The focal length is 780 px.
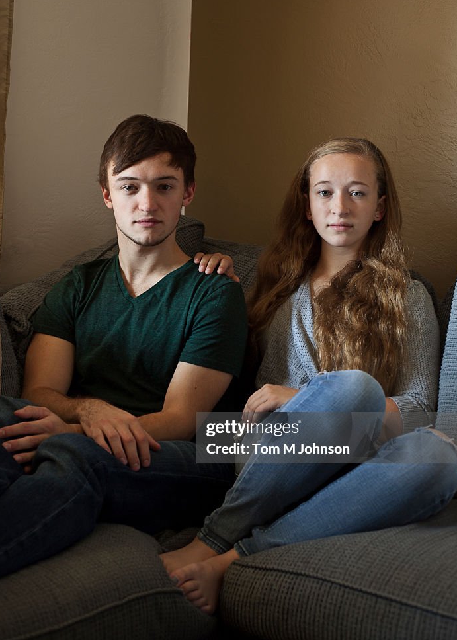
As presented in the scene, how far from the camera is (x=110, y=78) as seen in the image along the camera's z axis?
2600mm

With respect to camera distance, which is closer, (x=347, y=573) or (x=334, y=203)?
(x=347, y=573)

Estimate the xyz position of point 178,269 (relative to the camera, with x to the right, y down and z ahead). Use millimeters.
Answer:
(-120, -123, 1892)

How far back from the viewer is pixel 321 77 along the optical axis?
251cm

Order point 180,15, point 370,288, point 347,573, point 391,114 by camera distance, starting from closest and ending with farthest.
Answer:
point 347,573 < point 370,288 < point 391,114 < point 180,15

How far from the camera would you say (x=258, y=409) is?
1656 millimetres

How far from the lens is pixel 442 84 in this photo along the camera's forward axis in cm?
227

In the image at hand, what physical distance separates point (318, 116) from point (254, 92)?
0.94 feet

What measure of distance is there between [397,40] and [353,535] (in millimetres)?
1595

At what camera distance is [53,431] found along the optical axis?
155 cm

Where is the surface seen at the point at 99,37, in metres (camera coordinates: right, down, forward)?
(-0.42, -0.92, 2.55)

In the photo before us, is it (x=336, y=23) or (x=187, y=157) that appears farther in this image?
(x=336, y=23)

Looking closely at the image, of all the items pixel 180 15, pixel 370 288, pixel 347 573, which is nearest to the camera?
pixel 347 573

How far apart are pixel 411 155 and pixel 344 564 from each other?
1454 millimetres

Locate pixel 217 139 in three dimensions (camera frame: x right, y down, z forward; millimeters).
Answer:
(-40, -644, 2791)

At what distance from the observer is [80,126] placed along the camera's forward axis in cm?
251

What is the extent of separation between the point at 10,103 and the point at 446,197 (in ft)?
4.32

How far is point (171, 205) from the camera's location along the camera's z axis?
6.09ft

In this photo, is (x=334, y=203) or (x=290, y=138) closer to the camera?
(x=334, y=203)

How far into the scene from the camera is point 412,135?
2.33m

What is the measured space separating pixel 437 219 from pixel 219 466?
111 centimetres

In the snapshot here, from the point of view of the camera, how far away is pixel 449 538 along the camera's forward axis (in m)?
1.32

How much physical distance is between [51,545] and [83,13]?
72.6 inches
